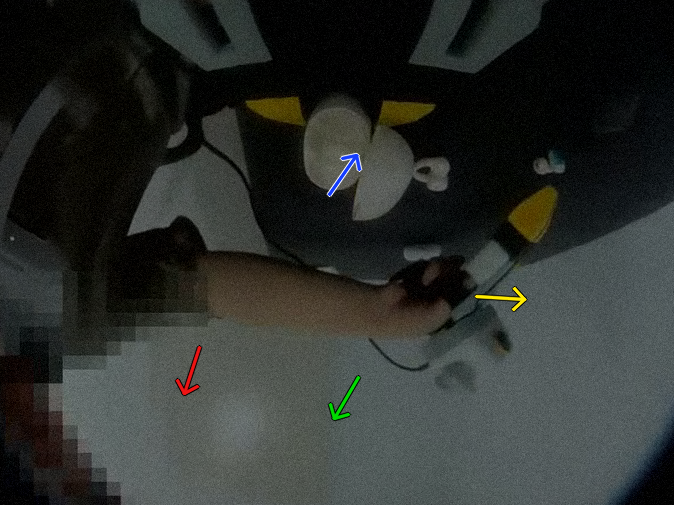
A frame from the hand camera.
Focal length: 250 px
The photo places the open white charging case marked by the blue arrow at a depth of 0.104 metres.
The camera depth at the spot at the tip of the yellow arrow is 0.584 metres.
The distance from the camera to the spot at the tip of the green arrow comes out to 0.660 metres.
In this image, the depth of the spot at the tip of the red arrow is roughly 0.578 metres.
